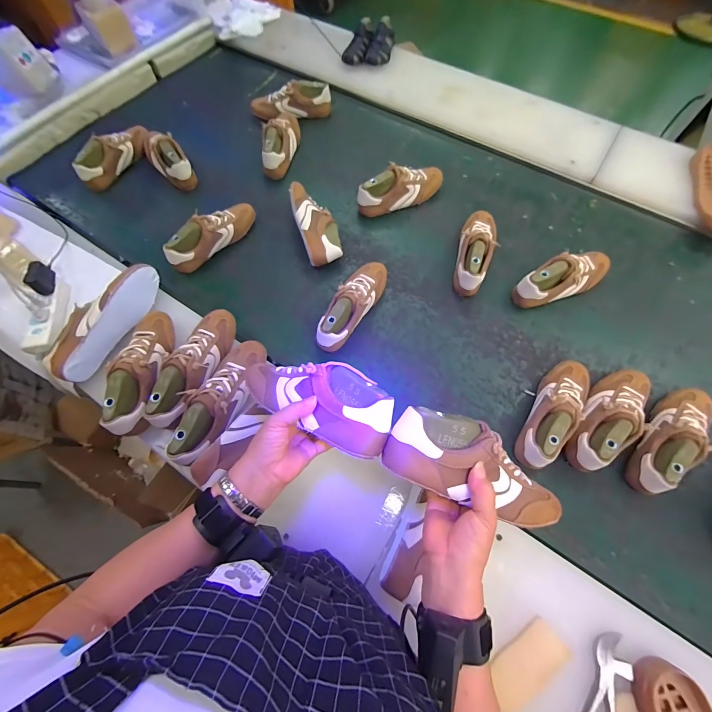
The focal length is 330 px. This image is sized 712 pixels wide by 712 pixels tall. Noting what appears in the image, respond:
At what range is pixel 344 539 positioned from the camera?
534 mm

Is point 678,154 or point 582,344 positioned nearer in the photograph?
point 582,344

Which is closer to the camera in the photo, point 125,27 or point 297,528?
point 297,528

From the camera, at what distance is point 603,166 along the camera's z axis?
2.845 feet

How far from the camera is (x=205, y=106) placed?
1.058 meters

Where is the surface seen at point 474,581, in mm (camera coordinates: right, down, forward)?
(115, 219, 319)

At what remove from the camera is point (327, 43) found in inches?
41.84

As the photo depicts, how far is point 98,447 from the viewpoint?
3.955 feet

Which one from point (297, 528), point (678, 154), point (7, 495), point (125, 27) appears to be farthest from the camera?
point (7, 495)

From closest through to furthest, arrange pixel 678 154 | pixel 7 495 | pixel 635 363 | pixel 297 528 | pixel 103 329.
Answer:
pixel 297 528, pixel 103 329, pixel 635 363, pixel 678 154, pixel 7 495

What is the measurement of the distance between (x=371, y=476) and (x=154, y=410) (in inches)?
14.82

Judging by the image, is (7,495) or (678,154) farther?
(7,495)

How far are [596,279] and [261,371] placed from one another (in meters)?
0.759

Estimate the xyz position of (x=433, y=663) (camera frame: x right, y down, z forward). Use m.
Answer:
(0.063, 0.251, 0.267)

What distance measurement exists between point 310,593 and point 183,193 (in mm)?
996

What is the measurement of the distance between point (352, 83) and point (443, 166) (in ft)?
1.427

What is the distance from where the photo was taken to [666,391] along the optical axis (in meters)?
0.668

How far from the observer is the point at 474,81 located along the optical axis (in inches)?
39.53

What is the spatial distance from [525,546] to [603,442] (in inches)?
8.67

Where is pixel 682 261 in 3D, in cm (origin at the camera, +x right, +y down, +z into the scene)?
(78.2, -22.7, 78.4)

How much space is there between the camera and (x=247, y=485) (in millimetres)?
356

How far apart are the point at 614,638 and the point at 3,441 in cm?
148.0

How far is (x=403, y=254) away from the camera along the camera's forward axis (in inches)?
31.57
